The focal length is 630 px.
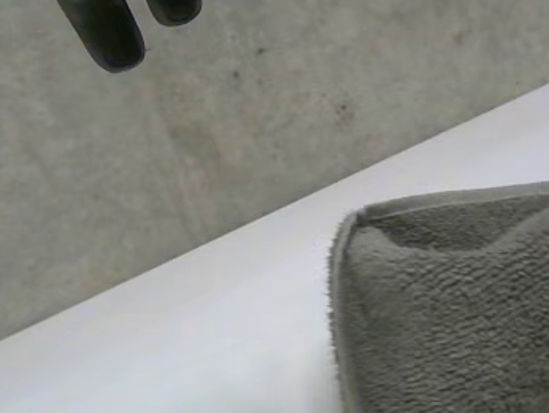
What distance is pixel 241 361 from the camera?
15.19 inches

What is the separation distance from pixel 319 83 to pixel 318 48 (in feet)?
0.128

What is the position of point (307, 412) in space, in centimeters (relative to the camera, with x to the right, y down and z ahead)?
(1.7, 10.3, 31.1)

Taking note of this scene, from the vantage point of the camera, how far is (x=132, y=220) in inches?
25.32

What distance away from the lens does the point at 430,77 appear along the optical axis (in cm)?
77.6

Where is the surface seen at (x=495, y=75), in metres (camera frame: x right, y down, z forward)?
(0.303, -0.180, 0.823)

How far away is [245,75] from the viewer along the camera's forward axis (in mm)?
677

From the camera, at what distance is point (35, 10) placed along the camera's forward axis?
59.2cm

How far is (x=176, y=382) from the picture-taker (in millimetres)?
389

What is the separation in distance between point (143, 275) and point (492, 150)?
1.259ft

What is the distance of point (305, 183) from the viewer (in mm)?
716

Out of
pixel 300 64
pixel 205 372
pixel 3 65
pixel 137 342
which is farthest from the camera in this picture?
pixel 300 64

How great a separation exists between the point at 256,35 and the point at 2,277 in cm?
34.2

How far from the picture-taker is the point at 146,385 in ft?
1.311

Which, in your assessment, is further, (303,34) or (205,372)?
(303,34)

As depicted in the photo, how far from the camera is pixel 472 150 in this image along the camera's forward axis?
2.200 ft

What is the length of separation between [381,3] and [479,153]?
226mm

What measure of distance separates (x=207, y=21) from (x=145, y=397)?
0.407 metres

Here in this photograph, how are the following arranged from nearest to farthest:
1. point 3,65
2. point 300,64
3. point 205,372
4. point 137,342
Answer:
1. point 205,372
2. point 137,342
3. point 3,65
4. point 300,64

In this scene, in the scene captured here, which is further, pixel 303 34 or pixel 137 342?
pixel 303 34

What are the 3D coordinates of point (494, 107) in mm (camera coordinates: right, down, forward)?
(301, -137, 825)

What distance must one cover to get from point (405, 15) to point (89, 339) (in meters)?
0.514

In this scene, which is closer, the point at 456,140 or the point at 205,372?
the point at 205,372
